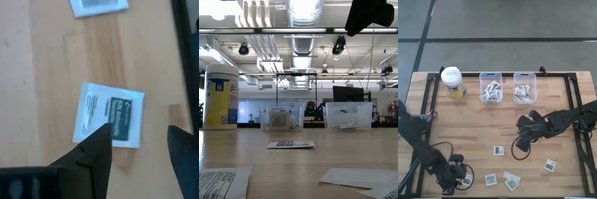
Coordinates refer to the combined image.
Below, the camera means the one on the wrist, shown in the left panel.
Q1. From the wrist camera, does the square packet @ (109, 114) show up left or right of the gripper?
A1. left

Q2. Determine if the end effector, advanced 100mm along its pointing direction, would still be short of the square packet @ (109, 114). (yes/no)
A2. no

